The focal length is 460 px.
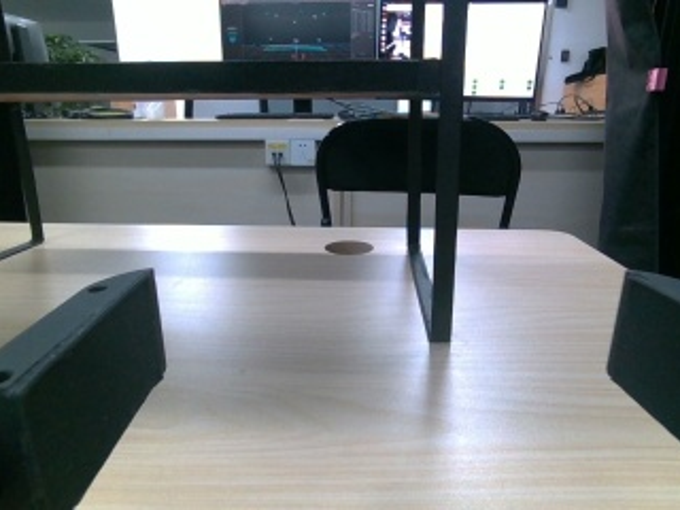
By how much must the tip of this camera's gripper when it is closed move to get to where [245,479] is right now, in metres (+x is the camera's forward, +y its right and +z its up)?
(0.079, -0.049, -0.087)

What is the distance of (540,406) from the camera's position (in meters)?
0.236

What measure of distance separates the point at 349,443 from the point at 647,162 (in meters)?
1.255

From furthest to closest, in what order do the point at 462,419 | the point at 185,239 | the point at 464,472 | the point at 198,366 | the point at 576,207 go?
the point at 576,207
the point at 185,239
the point at 198,366
the point at 462,419
the point at 464,472

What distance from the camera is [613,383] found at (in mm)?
254

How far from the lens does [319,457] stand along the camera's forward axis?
20.2cm

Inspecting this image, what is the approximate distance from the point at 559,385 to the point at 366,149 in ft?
2.521

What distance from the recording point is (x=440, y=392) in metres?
0.249

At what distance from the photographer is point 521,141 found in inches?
58.14

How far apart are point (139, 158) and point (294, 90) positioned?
1.445 meters

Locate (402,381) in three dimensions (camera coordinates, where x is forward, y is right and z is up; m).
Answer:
(0.259, 0.035, -0.071)

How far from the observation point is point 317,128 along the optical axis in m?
1.473

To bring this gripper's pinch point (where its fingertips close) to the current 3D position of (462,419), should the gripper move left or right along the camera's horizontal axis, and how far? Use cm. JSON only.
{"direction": "right", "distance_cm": 5.1}

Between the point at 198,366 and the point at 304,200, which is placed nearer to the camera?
the point at 198,366

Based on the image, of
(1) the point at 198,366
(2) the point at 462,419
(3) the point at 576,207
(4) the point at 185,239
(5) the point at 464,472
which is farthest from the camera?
(3) the point at 576,207

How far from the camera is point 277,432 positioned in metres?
0.219

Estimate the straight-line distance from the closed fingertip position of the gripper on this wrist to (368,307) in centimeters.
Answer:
24.5

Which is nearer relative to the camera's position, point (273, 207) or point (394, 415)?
point (394, 415)

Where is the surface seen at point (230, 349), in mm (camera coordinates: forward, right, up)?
(295, -70, -60)

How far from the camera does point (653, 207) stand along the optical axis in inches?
45.06

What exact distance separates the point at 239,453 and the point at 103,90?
23.9 centimetres

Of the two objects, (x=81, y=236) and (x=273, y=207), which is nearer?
(x=81, y=236)

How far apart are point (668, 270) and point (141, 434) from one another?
1327 mm

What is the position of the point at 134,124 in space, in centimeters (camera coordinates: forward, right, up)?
(151.8, -67.3, 42.9)

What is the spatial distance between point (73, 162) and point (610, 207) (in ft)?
5.479

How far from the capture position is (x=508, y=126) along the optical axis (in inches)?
58.55

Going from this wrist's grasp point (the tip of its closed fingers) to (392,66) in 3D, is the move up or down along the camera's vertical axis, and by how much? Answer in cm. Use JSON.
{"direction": "up", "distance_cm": 11.1}
